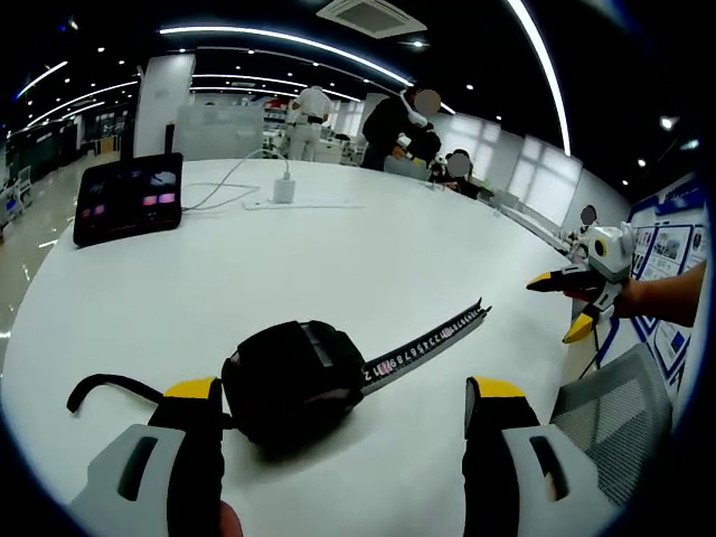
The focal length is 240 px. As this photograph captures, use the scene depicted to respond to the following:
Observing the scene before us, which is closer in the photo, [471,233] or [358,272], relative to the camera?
[358,272]

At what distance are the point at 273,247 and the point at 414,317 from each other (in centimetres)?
22.2

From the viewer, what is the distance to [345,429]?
5.94 inches

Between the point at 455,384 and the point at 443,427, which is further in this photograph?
the point at 455,384

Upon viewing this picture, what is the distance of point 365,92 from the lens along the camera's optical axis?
523.7cm

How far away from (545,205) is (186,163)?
5.724m

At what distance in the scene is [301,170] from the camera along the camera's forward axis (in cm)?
84.3

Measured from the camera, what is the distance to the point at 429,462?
13.4cm

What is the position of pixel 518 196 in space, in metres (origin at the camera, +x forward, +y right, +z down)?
(4.115, 3.702, -1.691)

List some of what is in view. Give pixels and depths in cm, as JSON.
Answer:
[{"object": "case", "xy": [293, 378], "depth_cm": 9.8}]

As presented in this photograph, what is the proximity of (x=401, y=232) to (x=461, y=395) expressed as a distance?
1.277 ft

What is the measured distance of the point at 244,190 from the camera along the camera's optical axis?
0.521 metres

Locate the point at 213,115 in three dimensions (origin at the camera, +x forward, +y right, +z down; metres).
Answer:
(0.738, -0.615, -0.691)

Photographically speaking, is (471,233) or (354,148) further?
(354,148)

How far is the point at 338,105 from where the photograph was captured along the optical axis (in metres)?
5.708

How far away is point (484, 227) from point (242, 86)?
22.410 ft

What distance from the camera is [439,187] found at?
144.9 cm

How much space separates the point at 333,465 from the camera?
12.4 centimetres
